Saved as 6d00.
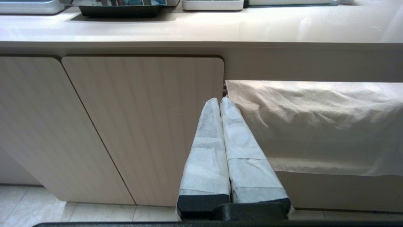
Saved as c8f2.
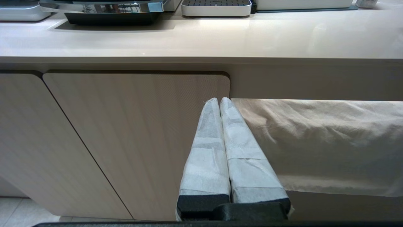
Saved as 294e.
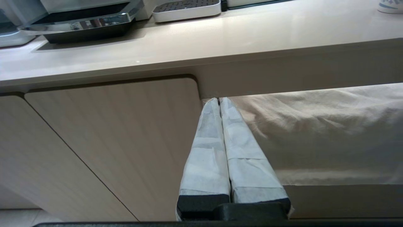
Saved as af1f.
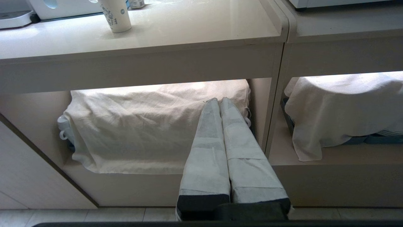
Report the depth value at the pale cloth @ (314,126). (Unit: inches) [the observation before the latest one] 26.5
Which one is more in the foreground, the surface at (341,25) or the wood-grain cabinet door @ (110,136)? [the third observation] surface at (341,25)
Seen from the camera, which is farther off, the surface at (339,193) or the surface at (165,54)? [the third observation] surface at (339,193)
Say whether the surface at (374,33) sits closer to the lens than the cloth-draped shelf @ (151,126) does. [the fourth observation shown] Yes.
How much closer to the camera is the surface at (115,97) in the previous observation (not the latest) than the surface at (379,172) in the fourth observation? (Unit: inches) 12.2
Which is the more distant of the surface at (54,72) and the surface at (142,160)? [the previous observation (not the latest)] surface at (142,160)
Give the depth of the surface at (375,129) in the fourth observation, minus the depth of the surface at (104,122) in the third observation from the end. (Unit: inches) 7.9
